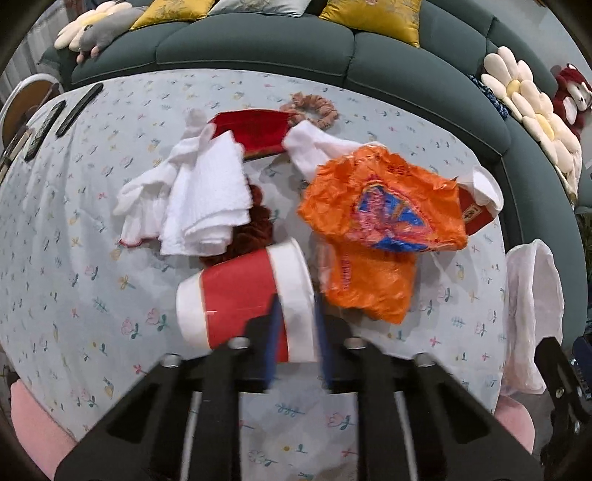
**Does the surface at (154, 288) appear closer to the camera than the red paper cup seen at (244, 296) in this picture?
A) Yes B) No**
B

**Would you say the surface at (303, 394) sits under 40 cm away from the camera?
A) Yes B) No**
A

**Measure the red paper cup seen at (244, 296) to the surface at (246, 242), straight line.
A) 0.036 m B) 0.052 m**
B

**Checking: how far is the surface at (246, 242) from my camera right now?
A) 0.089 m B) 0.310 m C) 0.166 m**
C

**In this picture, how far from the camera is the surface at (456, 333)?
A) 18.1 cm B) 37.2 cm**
A

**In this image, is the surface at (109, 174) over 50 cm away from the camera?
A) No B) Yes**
A

